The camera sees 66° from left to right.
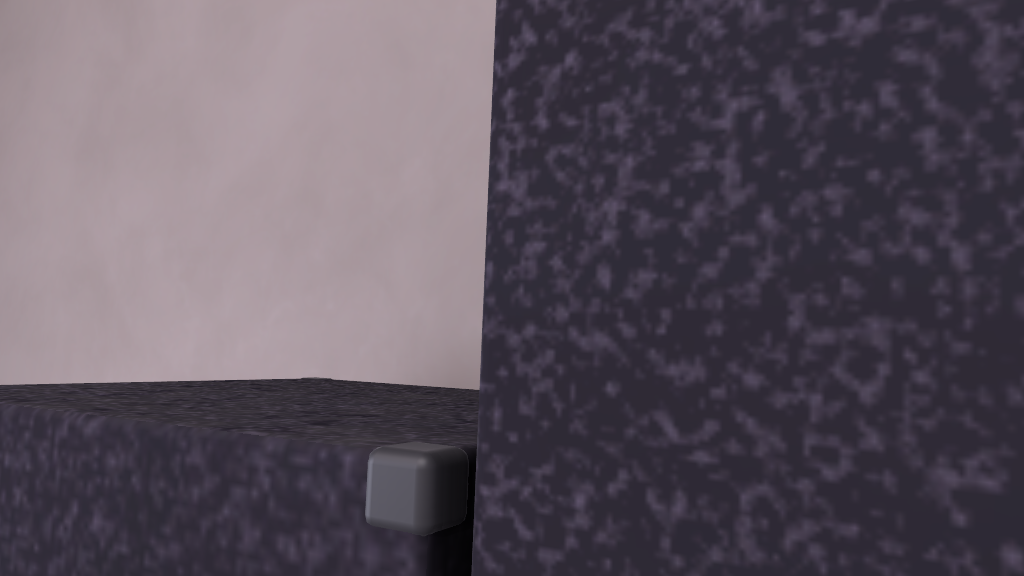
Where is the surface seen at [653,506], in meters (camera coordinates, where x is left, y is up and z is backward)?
(-0.056, -0.086, -0.311)

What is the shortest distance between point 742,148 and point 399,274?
85.9cm

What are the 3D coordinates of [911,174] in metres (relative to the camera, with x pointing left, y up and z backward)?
(-0.140, 0.040, -0.277)

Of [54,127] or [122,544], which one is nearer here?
[122,544]

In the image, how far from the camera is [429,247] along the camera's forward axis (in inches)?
43.56

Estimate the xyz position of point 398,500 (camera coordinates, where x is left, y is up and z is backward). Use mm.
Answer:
(53, -98, -366)

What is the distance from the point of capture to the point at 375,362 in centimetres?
113.5

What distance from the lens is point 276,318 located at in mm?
1235

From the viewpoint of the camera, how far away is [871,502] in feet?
0.90

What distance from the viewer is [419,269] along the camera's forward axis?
111.1 centimetres

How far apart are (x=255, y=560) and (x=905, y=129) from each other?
359 millimetres

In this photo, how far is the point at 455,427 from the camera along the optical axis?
1.611ft

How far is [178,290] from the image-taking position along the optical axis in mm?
1349

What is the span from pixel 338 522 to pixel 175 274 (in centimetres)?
109.8

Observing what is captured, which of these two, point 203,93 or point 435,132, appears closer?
point 435,132

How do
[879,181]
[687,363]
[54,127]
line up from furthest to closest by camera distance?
[54,127]
[687,363]
[879,181]

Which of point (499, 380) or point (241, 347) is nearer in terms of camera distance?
point (499, 380)

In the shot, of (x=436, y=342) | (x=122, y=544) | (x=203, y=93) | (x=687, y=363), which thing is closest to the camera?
(x=687, y=363)

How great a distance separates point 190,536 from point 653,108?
332mm

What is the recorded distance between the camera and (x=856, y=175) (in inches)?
11.23

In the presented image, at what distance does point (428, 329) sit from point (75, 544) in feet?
2.10

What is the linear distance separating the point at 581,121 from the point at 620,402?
0.12 metres

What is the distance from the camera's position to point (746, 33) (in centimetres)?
30.9
